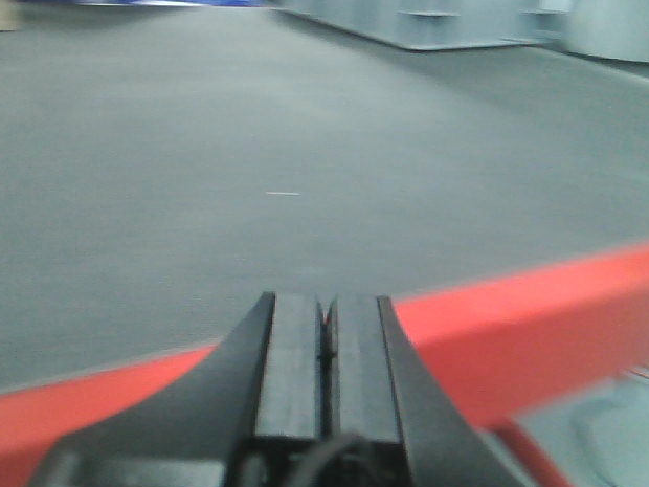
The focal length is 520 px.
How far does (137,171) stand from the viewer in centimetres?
42.7

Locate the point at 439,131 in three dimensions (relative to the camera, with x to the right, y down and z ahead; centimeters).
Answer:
(13.0, -12.7, 58.5)

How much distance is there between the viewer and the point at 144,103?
1.926 feet

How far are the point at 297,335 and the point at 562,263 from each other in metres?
0.304

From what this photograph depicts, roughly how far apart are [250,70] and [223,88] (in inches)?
4.29

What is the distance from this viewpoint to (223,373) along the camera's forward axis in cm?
8.2

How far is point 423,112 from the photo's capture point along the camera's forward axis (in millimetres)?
644

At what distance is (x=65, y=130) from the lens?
1.614 ft

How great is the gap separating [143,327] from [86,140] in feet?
0.927

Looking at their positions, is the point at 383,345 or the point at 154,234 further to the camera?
the point at 154,234

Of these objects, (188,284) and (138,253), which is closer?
(188,284)

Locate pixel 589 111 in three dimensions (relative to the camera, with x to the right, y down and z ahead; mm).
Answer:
(362, -181, 711)

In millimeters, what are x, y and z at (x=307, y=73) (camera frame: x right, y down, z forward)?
(-26, -257, 773)

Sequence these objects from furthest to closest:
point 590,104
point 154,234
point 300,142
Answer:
1. point 590,104
2. point 300,142
3. point 154,234

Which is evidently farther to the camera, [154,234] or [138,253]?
[154,234]

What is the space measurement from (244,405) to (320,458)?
13 mm

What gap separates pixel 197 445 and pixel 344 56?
907mm

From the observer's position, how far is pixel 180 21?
3.474ft

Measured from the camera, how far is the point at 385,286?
0.314m

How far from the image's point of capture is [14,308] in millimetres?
269

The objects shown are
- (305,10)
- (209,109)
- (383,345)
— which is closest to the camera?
(383,345)

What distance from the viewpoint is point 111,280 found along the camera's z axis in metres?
0.297

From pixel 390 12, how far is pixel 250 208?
75.1 cm
